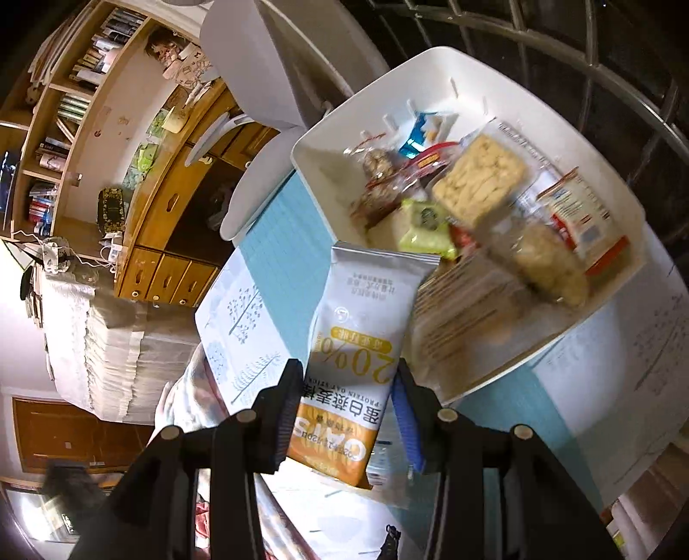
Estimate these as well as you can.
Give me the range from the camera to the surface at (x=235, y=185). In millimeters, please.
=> about 1326 mm
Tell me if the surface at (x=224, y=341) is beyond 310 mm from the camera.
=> yes
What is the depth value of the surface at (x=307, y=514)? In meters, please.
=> about 0.311 m
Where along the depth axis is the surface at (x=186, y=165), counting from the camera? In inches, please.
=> about 27.8 in
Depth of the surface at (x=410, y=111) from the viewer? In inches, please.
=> about 11.1 in
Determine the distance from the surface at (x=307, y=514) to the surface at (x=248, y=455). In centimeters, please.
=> about 39.1 cm
